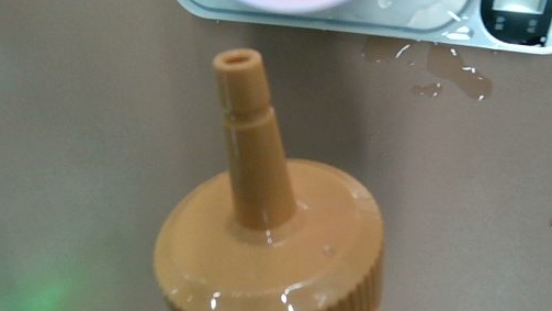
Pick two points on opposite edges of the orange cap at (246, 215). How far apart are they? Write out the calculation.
True size ≈ 4.9 cm
Edge pixels: (164, 224), (375, 202)
Size in the image = √((375 - 164)² + (224 - 202)²) = 212 px
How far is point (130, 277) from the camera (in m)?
0.37
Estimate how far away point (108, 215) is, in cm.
34.0
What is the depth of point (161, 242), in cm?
9.4
